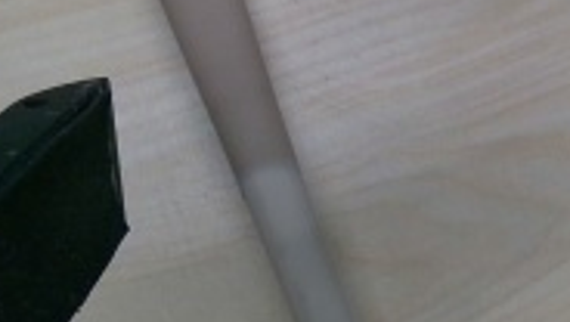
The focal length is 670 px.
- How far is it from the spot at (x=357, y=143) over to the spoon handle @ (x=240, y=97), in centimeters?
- approximately 3.6cm
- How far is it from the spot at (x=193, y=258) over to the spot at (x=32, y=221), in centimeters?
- approximately 10.7cm
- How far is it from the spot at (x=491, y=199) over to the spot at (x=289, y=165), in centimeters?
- approximately 5.6cm
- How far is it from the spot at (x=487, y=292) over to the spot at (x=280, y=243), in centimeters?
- approximately 5.7cm
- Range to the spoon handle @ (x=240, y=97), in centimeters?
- approximately 18.0cm
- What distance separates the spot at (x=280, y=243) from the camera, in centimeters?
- approximately 17.0cm
